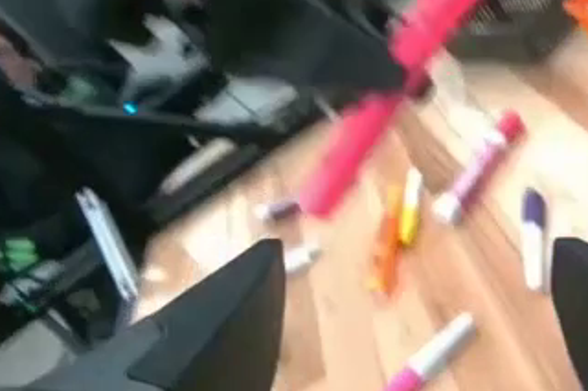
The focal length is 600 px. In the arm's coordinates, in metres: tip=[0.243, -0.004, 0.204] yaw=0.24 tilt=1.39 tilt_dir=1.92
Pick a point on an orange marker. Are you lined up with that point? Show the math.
Orange marker: pixel (384, 274)
Spot straight below the gripper: below the image
Offset right in the image ≈ -0.123 m
Offset up in the image ≈ 0.267 m
Image right, in the arm's axes = (cos(yaw), sin(yaw)) = (cos(0.24), sin(0.24)) = (0.971, 0.238)
Image up, in the arm's axes = (-sin(yaw), cos(yaw)) = (-0.238, 0.971)
Move = offset right · image right + offset up · image up = -0.123 · (0.971, 0.238) + 0.267 · (-0.238, 0.971) = (-0.183, 0.230) m
Target = tip + move = (0.243, -0.004) + (-0.183, 0.230) = (0.060, 0.226) m
Length of the move = √((-0.183)² + 0.230²) = 0.294 m
Lined up (within 0.02 m)? 0.294 ≥ 0.02, so no
